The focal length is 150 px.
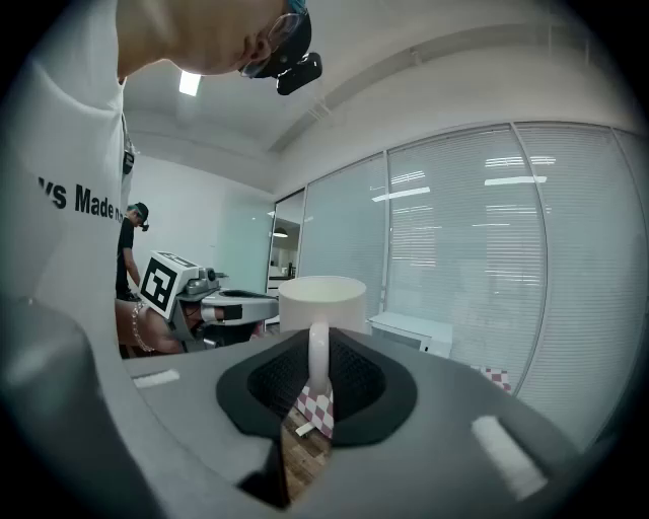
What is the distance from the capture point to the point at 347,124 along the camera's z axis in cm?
166.4

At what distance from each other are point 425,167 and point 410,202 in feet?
1.102

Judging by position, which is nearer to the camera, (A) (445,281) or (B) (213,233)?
(A) (445,281)

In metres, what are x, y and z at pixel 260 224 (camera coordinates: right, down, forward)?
(-1.201, -0.599, 2.681)

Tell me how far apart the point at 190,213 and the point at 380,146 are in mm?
2848

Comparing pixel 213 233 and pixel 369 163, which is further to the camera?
pixel 213 233

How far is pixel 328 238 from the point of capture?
1709 millimetres

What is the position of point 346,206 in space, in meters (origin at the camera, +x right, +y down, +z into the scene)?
(0.227, -0.537, 1.570)

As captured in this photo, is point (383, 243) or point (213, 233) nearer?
point (383, 243)

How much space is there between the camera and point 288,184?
2473 millimetres

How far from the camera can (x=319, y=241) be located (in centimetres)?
179.2

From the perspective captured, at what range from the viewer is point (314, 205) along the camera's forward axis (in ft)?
6.322

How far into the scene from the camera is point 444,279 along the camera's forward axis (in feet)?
2.965

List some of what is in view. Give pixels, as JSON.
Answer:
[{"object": "bowl", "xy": [320, 301]}]

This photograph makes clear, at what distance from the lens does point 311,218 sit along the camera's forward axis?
6.380 ft

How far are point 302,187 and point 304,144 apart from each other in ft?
2.972

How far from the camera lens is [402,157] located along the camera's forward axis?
1.169 m

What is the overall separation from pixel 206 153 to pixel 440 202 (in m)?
3.535
